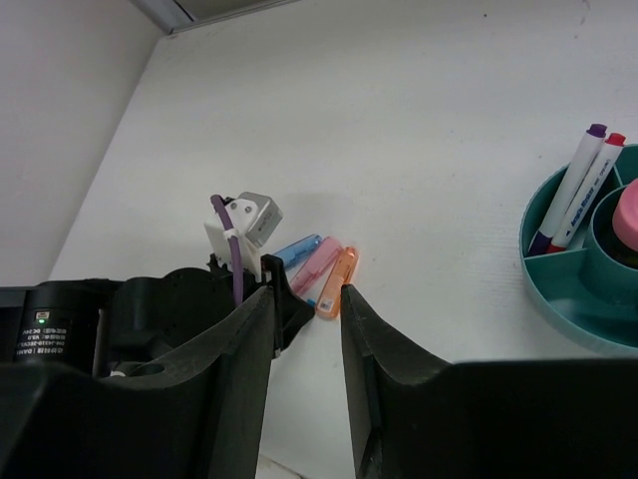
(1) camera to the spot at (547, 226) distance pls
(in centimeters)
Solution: 31.7
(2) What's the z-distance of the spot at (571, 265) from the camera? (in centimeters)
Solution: 30.0
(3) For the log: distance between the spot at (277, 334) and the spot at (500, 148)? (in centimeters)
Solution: 31.0
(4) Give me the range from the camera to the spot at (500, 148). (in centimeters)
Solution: 42.8
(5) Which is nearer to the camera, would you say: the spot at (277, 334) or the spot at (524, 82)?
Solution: spot at (277, 334)
